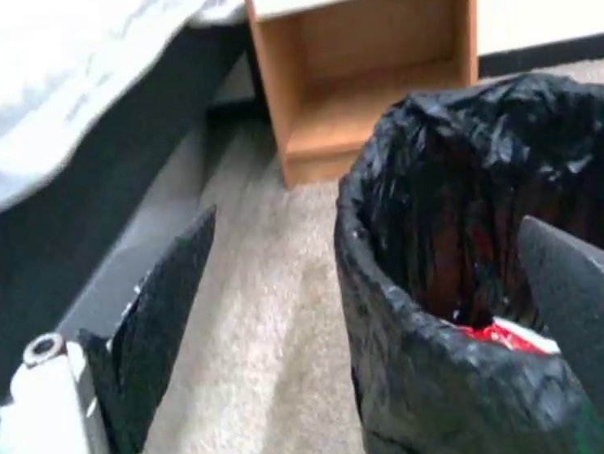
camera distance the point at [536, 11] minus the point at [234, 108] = -279 mm.
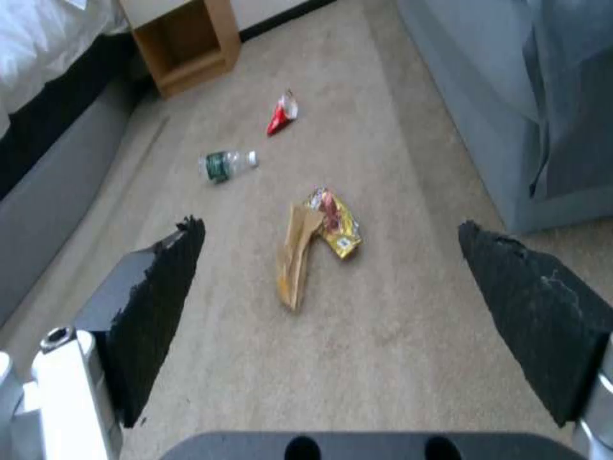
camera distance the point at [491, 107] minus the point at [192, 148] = -661 mm.
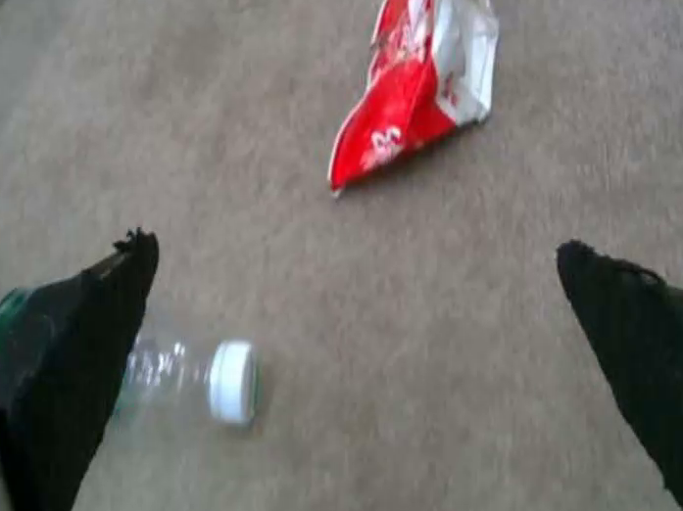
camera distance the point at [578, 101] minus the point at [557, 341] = 60 mm.
